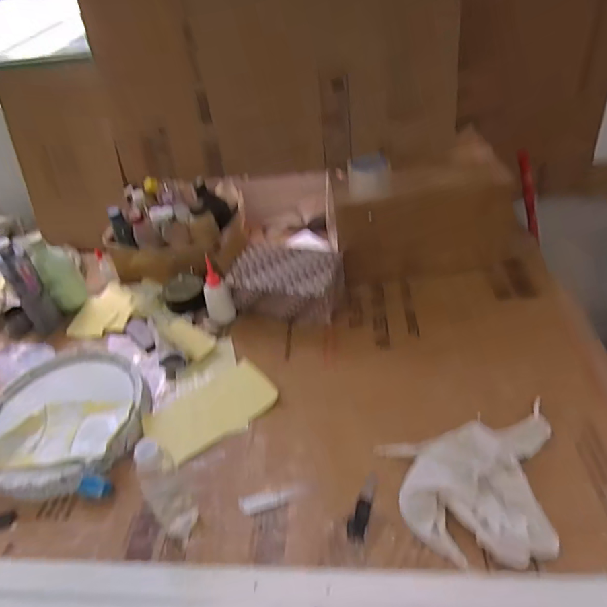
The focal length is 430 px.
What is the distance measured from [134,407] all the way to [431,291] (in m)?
0.66

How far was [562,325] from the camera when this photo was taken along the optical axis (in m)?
0.81

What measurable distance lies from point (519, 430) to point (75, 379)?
2.574 ft

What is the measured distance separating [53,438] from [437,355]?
0.70m

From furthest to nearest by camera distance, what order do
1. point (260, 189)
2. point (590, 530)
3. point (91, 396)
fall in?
point (260, 189) > point (91, 396) > point (590, 530)

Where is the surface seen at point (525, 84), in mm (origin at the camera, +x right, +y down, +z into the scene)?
(552, -545, 1060)

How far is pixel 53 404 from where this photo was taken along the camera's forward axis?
76.1 cm

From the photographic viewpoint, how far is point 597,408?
0.68 metres

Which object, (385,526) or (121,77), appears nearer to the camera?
(385,526)

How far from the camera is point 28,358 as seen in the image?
3.055 ft

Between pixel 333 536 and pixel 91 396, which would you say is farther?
pixel 91 396

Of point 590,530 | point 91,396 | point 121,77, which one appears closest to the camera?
point 590,530

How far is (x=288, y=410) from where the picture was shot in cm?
75.1

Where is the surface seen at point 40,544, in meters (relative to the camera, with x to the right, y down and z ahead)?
(-0.378, 0.347, 0.613)

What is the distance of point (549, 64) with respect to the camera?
1002 millimetres

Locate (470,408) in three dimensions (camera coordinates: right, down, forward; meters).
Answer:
(0.282, 0.178, 0.721)

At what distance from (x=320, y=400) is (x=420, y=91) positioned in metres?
0.65

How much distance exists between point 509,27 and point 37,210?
1.26 meters

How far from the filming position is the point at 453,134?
2.970 ft

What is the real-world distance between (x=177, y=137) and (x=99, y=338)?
51.1 cm

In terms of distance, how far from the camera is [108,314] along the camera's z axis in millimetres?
992

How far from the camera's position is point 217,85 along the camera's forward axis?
926 mm

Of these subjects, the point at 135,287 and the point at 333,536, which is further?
the point at 135,287
